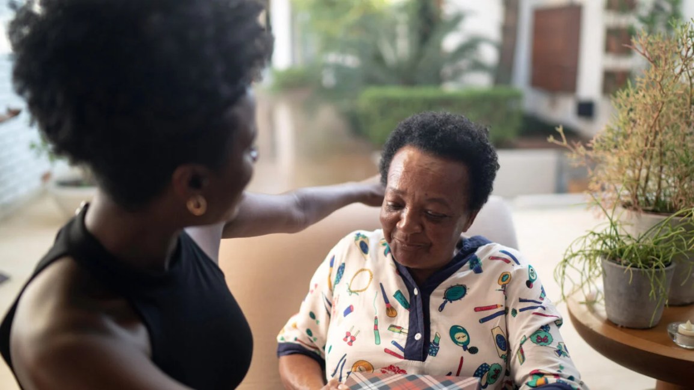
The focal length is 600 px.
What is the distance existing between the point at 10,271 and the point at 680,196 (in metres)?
3.41

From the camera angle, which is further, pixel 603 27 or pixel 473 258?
pixel 603 27

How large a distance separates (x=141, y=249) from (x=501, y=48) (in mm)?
7497

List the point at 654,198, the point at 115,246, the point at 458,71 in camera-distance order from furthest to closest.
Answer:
the point at 458,71 → the point at 654,198 → the point at 115,246

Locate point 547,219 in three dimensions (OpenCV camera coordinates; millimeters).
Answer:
(1469, 176, 4355)

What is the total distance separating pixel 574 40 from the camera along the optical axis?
701 cm

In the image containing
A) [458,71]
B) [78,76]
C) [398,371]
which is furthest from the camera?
[458,71]

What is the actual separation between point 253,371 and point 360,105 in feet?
17.9

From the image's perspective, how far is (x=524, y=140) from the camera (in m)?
7.20

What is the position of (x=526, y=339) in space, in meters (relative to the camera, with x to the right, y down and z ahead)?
(0.36, 0.29, 1.20)

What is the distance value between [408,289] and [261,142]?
637cm

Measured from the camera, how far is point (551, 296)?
9.58 feet

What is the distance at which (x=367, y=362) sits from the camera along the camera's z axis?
1269mm

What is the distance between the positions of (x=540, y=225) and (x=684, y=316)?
2.75 metres

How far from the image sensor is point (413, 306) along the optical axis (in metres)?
1.29

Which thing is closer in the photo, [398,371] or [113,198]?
[113,198]

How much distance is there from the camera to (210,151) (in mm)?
727

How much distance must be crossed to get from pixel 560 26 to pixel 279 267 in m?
6.61

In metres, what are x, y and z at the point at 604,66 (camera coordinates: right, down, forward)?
(2.74, -1.37, 6.34)

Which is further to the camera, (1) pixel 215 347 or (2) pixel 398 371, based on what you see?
(2) pixel 398 371

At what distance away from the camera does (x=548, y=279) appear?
3.16 meters

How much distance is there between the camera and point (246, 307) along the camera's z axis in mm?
1598

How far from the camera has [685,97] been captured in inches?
57.0
